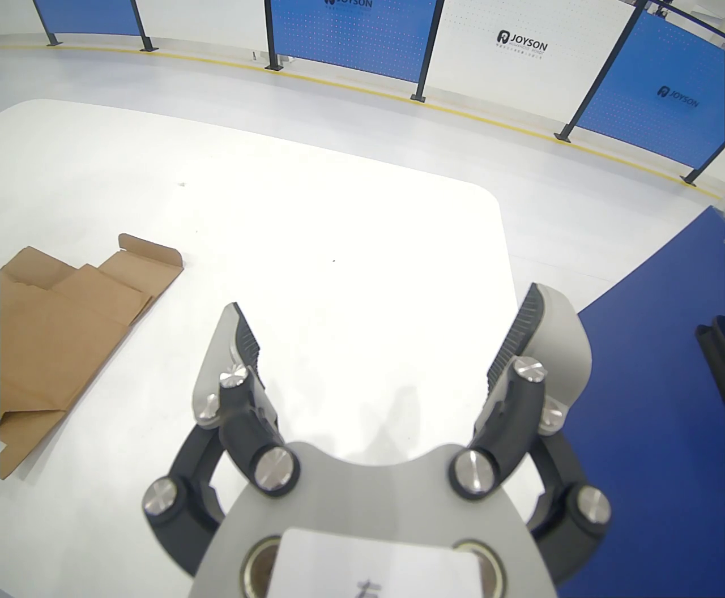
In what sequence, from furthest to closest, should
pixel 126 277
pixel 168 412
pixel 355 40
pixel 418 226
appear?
1. pixel 355 40
2. pixel 418 226
3. pixel 126 277
4. pixel 168 412

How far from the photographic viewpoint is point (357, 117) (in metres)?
2.286

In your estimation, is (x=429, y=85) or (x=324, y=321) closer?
(x=324, y=321)

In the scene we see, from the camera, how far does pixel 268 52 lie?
263.8cm

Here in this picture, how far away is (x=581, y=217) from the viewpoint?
6.077 feet

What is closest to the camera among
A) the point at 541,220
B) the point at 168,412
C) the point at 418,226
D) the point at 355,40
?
the point at 168,412

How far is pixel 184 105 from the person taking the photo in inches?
79.08

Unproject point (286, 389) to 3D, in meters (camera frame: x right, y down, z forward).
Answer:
(-0.076, 0.095, 0.235)

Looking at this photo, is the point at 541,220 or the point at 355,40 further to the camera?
the point at 355,40

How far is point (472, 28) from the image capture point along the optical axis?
2219 mm

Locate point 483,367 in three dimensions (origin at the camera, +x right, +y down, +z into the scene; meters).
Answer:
(0.113, 0.087, 0.277)

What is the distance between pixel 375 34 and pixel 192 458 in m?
3.275

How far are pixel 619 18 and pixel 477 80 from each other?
1122 millimetres

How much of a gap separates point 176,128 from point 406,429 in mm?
615

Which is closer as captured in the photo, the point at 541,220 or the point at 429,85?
the point at 541,220

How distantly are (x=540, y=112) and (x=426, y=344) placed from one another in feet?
10.545

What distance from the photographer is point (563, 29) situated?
206.1cm

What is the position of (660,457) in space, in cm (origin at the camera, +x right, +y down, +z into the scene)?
(26.2, 16.2, 22.7)

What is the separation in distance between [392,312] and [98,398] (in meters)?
0.279

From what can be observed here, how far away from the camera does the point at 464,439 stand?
0.761ft

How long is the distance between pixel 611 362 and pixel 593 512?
1.179ft

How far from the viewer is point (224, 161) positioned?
0.429m

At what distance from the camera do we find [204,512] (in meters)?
0.063
